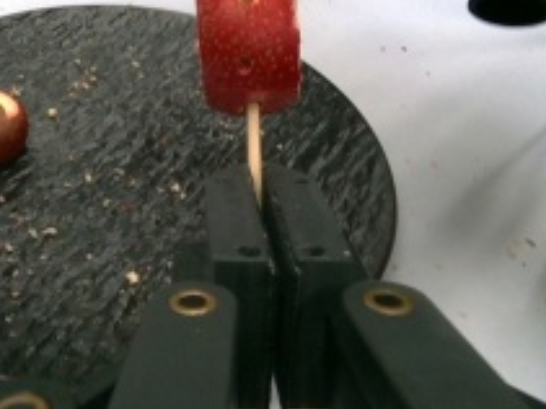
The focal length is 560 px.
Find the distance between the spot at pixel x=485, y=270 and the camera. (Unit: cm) 23.9cm
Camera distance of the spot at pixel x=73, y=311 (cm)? 16.6cm
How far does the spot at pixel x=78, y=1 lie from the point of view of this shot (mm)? 317mm
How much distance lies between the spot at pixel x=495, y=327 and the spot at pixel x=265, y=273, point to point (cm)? 16.6cm
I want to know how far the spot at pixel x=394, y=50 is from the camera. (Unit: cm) 35.3cm
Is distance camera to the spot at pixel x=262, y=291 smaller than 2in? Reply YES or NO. NO
